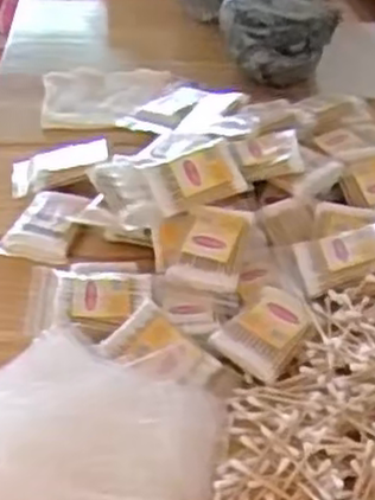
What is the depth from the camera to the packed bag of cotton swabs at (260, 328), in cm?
62.4
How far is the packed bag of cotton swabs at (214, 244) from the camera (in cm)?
67.3
